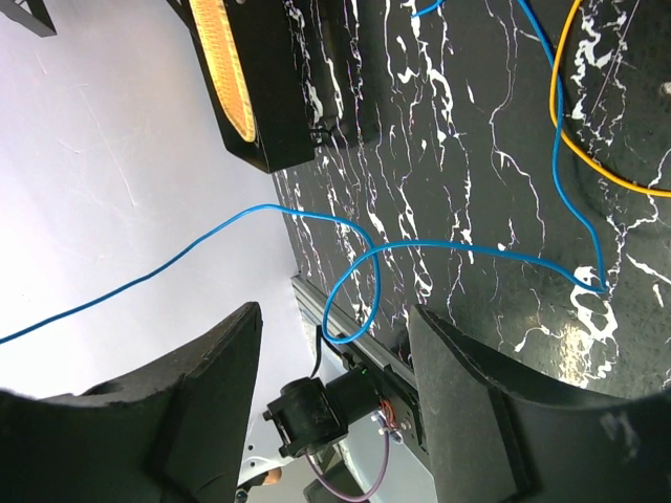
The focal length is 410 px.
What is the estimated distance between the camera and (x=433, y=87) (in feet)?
0.857

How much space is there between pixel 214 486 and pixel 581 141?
0.200m

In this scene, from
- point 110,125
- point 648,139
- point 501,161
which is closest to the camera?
point 648,139

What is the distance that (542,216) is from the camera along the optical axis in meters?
0.223

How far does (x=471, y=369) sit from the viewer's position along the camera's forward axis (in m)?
0.085

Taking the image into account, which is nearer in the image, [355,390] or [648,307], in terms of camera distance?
[648,307]

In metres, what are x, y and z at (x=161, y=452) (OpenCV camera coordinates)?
(-0.028, 0.031, 0.065)

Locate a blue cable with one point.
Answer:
[452,247]

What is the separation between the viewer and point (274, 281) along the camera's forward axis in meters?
0.796

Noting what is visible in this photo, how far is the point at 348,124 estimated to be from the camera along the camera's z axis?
1.238ft

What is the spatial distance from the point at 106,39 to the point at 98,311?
0.414 m

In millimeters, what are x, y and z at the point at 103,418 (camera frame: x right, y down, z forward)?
(-28, 20, 49)

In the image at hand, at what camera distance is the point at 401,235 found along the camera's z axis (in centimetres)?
37.0

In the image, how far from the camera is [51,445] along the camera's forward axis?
45mm

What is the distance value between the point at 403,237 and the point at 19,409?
13.38 inches

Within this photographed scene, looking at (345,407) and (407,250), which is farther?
(345,407)

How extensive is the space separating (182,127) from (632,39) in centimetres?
60.8

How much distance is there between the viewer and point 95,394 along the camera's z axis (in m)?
0.066
